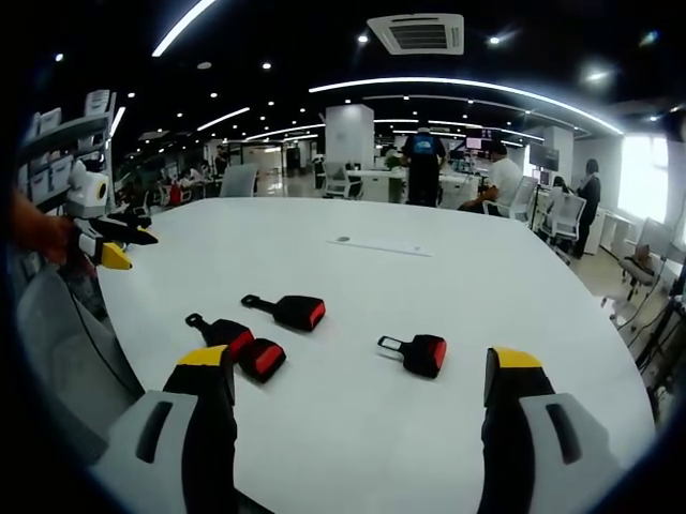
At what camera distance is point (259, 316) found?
35.0 cm

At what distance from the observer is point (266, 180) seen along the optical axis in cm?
553.4

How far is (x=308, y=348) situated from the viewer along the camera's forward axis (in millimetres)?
288

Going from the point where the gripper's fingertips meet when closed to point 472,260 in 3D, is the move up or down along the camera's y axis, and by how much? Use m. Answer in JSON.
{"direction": "up", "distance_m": 0.041}

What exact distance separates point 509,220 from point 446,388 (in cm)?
107.7

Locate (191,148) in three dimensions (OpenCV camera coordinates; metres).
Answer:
(-4.702, -3.099, 4.976)

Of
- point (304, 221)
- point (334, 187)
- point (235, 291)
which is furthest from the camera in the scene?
point (334, 187)

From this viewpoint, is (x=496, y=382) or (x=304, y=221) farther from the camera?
(x=304, y=221)

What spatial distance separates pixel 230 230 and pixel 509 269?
3.106 feet

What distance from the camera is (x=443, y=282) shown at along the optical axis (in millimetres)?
443

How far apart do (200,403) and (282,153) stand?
6.546m

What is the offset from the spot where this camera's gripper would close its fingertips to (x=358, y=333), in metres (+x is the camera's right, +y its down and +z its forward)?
(0.008, 0.057, 0.192)

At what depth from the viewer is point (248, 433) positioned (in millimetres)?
161

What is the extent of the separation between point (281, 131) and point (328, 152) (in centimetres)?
231.8

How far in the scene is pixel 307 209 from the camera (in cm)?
109.8

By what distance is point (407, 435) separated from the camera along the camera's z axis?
6.55 inches

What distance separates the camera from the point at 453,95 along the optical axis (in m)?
3.692

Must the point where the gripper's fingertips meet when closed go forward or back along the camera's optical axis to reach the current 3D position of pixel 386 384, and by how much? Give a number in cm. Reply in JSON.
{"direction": "forward", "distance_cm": 10.6}

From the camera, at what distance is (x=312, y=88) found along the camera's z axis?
147.12 inches

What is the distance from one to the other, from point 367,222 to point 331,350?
0.625 m

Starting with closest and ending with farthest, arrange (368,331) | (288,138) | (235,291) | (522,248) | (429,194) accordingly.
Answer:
(368,331)
(235,291)
(522,248)
(429,194)
(288,138)

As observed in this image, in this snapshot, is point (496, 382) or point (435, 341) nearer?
point (496, 382)

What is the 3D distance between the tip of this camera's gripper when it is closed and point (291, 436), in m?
0.144

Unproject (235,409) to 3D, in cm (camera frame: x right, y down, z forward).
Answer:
(-12.9, 17.7, 18.5)

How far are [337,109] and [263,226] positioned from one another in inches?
175.51

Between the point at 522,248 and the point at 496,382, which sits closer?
the point at 496,382

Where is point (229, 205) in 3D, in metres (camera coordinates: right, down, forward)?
(-0.798, -0.318, 1.337)
